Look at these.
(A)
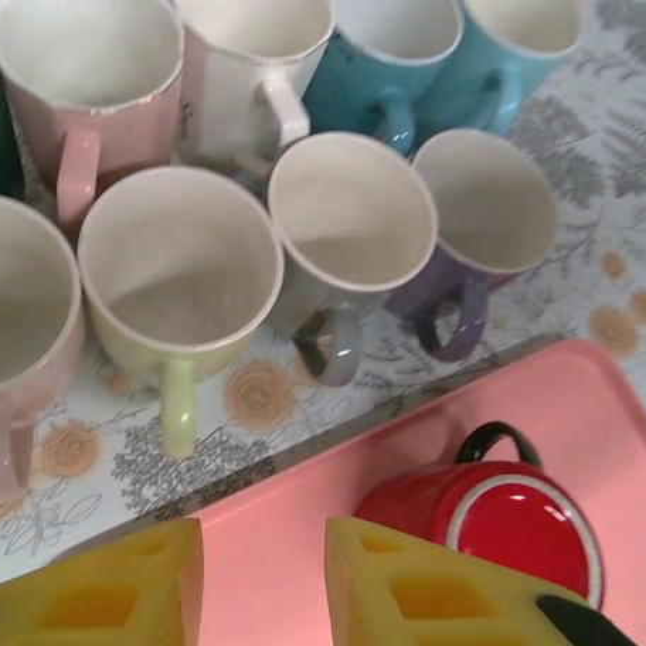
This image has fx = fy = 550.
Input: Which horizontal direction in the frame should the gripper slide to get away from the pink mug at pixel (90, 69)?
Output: right
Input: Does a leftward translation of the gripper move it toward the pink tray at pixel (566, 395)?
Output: No
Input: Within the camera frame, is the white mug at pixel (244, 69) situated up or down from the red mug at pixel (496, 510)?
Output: up
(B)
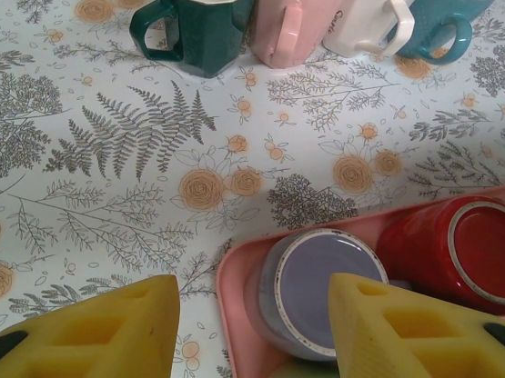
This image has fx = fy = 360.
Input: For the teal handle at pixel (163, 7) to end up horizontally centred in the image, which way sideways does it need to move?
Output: right
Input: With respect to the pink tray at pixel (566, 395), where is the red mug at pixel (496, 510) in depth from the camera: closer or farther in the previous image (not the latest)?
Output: closer
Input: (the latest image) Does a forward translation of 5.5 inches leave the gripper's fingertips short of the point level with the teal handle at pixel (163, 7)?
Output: Yes
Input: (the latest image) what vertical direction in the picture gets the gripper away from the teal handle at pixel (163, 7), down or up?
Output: down
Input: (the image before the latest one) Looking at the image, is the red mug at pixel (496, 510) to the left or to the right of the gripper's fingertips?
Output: right
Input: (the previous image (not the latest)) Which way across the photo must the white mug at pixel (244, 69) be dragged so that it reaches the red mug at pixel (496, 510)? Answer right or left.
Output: right
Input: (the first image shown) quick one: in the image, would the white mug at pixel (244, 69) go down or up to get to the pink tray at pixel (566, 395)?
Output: down
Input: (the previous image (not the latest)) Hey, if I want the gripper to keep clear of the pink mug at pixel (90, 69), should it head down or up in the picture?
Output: down
